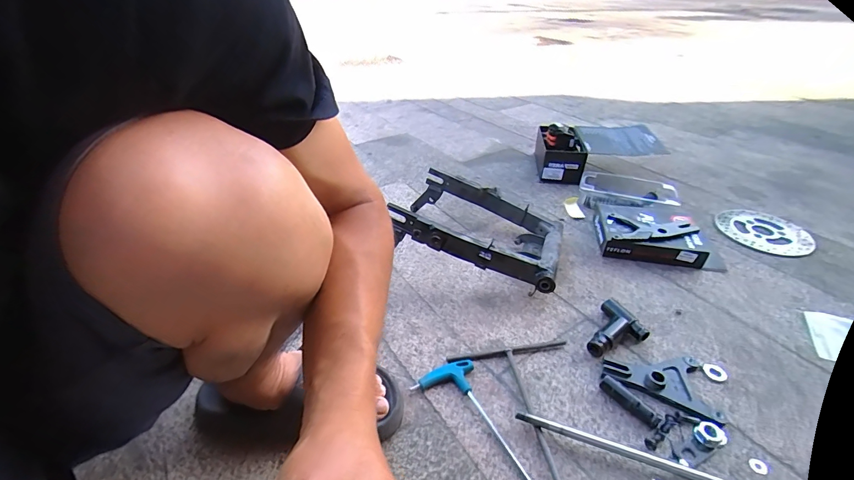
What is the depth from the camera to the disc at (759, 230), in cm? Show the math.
Edge pixels: (714, 217), (815, 250)
Physical size across the view ≈ 23.0 cm
Apparent size = sqrt((815 - 714)^2 + (250 - 217)^2) = 106 px
Focal length ≈ 390 px
Depth = focal length * physical size / apparent size = 390 * 23.0 / 106 = 84.6 cm
